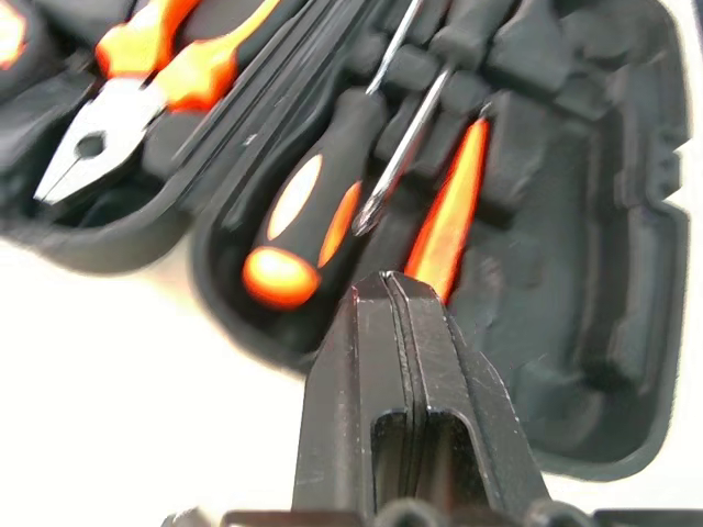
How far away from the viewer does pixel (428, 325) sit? Around 0.070 meters.
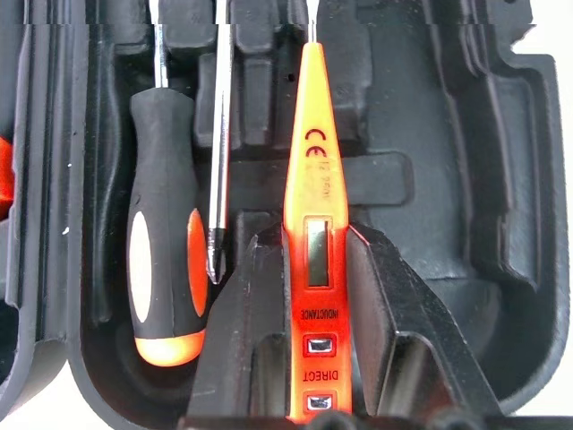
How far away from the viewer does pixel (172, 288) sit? Around 0.099 meters.
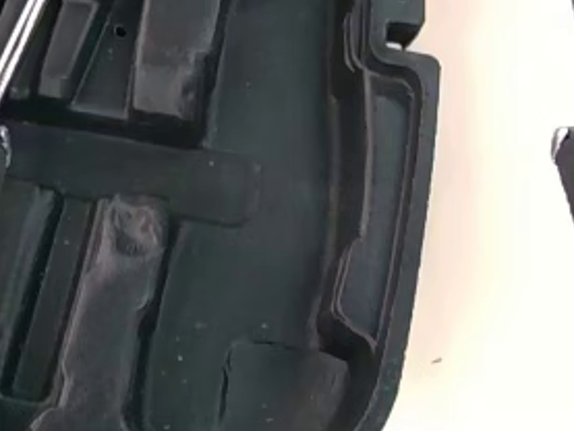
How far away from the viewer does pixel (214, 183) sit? Around 0.198 meters.
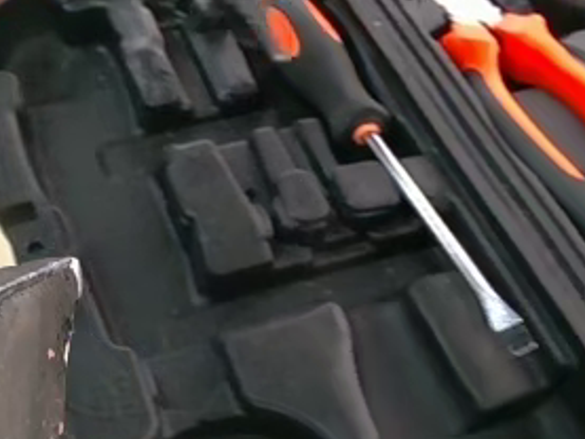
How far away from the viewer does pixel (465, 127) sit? Around 0.276 meters.
